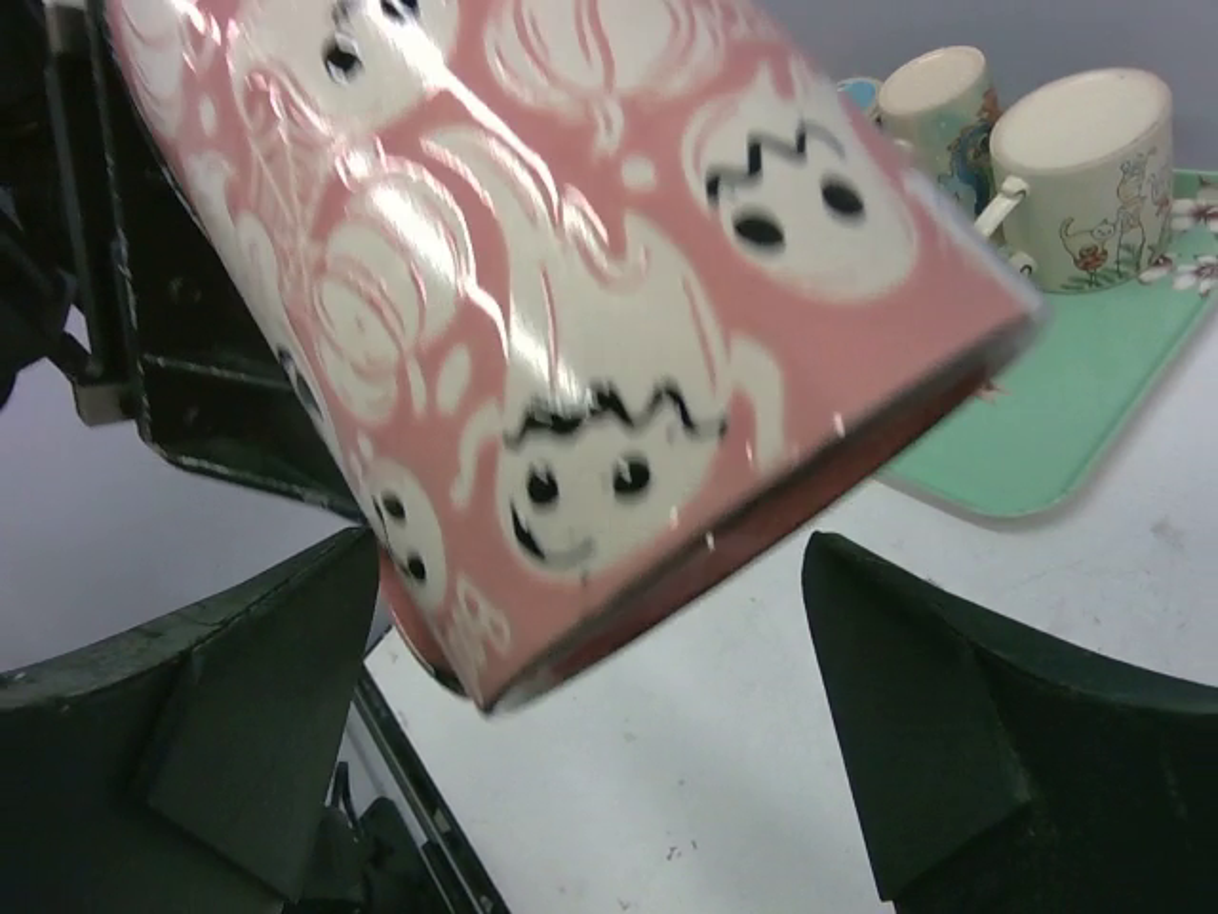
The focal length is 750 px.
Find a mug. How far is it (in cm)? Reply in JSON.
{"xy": [1080, 147], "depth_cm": 46.8}
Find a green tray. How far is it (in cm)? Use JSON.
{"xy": [1013, 452], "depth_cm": 49.7}
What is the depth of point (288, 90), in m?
0.094
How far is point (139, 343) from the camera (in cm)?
16.6
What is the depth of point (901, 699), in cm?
10.2
